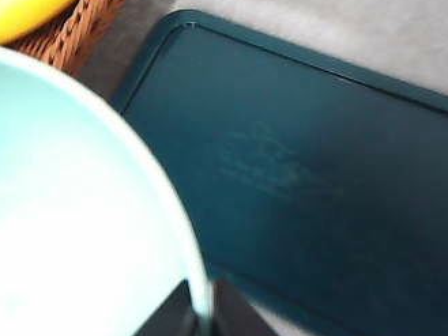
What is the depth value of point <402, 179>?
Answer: Approximately 36.5 centimetres.
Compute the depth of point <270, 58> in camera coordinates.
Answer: Approximately 40.5 centimetres.
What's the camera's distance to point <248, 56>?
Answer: Approximately 40.9 centimetres.
